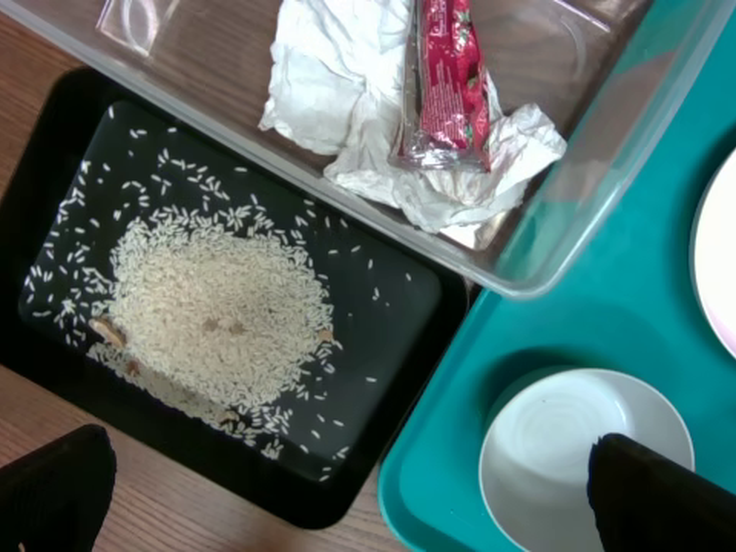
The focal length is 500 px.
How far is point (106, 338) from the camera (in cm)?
33.5
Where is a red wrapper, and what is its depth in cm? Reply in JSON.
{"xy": [443, 69], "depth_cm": 26.0}
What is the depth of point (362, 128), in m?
0.29
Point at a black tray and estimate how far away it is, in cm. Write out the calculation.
Position in the image: (92, 154)
Edges: (5, 195), (406, 418)
Apparent size = √((406 - 5)² + (418 - 195)²) = 459 px
Real size ≈ 28.3 cm
Distance from the camera = focal length × real size / apparent size = 500 × 28.3 / 459 = 30.8 cm
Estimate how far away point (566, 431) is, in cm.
32.5
